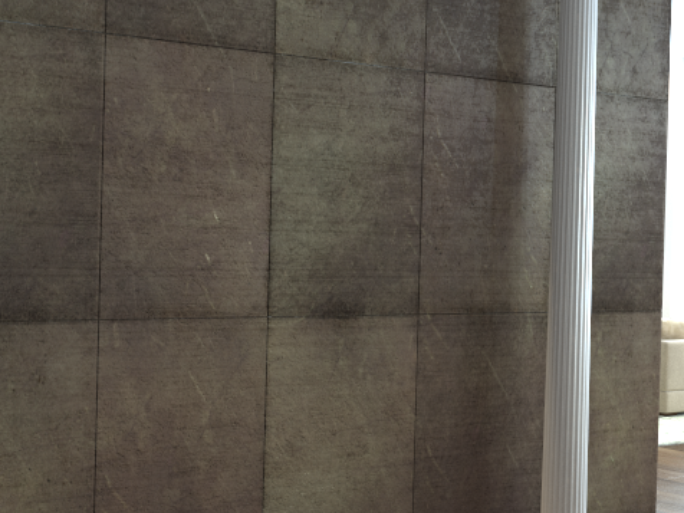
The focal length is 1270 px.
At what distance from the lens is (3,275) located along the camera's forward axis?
4197mm

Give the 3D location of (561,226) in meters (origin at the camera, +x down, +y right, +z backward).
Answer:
(-0.13, 0.92, -5.47)

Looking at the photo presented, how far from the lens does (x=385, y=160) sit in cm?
519

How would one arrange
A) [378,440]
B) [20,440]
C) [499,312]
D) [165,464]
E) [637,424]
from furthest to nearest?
[637,424] → [499,312] → [378,440] → [165,464] → [20,440]

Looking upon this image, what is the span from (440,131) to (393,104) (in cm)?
28

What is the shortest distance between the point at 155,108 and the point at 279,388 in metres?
1.18

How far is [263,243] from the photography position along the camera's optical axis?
483 centimetres

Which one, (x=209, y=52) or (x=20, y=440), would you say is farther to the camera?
(x=209, y=52)

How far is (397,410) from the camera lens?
526 cm

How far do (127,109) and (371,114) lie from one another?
110cm

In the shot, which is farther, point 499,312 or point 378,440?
point 499,312

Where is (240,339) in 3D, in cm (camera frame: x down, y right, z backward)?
(31, -38, -478)

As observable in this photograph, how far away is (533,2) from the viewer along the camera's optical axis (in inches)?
223

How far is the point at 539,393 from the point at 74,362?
7.53 feet

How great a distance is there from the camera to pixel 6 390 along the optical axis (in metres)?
4.22

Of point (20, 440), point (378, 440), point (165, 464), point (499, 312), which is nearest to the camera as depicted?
point (20, 440)

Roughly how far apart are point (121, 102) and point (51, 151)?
1.06ft

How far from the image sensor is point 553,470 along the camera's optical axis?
5.48 metres

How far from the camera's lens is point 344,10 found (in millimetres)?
5037

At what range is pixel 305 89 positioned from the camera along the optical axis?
493cm

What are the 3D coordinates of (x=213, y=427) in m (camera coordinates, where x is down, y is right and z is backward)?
(0.64, -0.48, -4.72)

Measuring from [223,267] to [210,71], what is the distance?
2.39 ft

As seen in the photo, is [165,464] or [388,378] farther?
[388,378]
